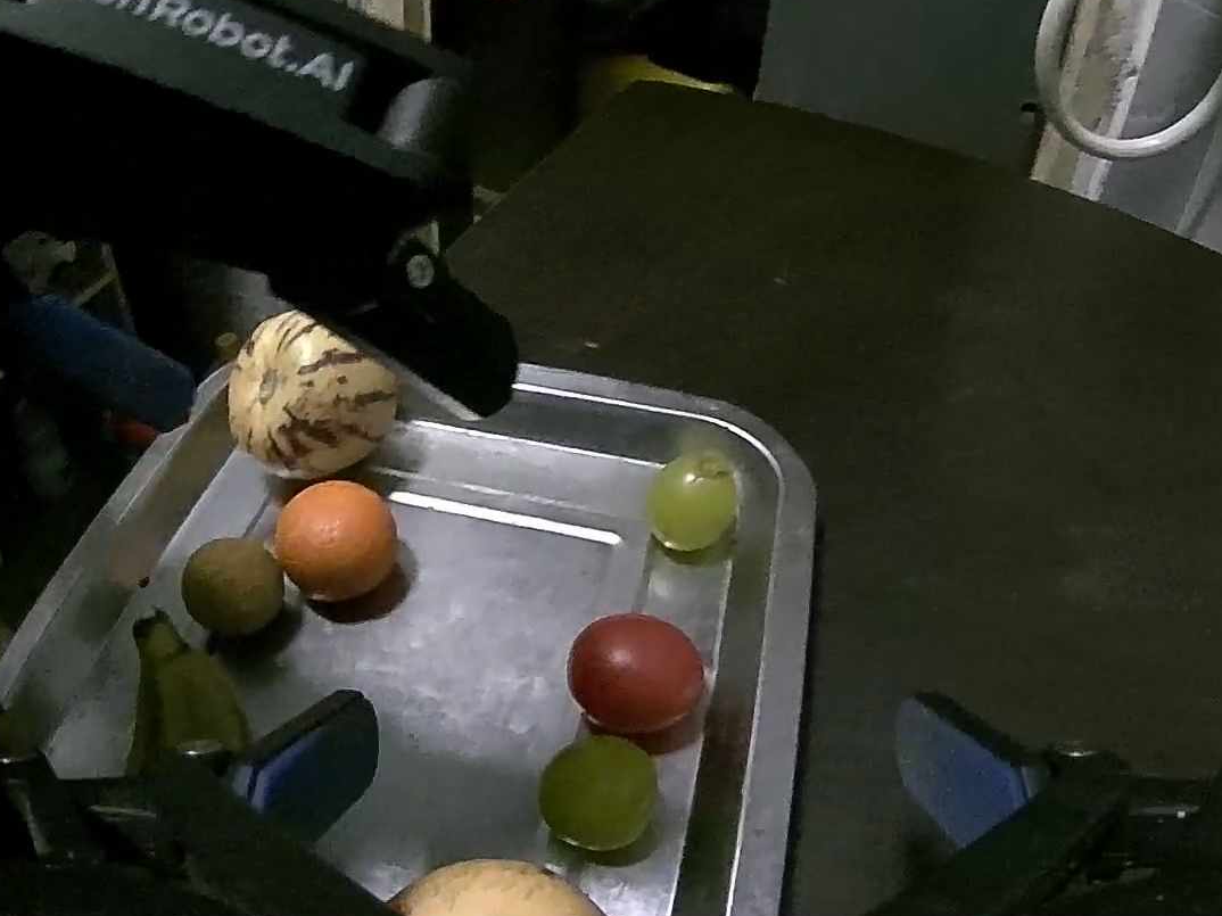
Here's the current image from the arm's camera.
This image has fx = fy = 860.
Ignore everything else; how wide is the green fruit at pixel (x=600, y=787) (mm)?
26mm

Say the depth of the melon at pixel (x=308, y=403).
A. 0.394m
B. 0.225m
B.

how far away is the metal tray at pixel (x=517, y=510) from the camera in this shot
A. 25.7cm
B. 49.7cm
A.

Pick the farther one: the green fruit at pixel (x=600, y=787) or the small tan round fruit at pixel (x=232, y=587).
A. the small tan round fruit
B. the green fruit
A.

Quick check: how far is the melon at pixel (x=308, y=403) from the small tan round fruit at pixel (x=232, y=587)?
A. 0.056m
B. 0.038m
A.

